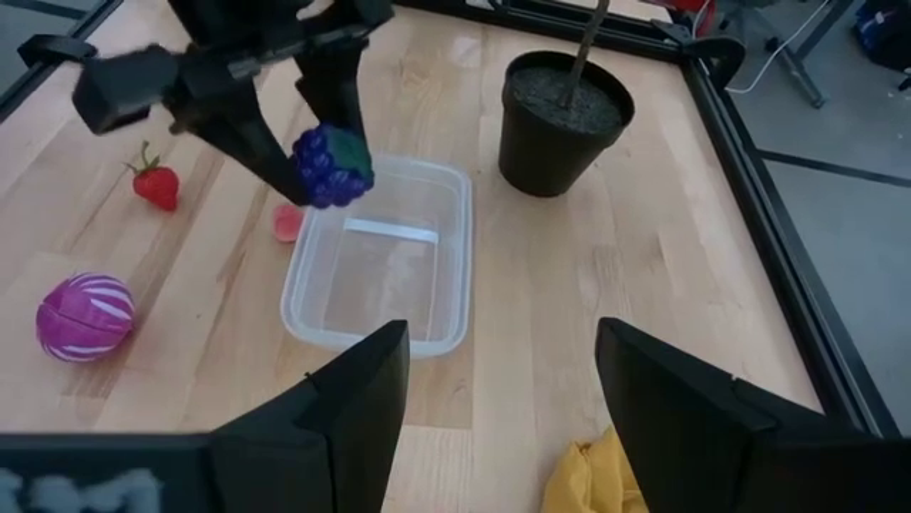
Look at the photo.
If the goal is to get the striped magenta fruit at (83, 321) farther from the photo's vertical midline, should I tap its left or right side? right
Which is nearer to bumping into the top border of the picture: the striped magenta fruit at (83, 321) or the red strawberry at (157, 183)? the red strawberry
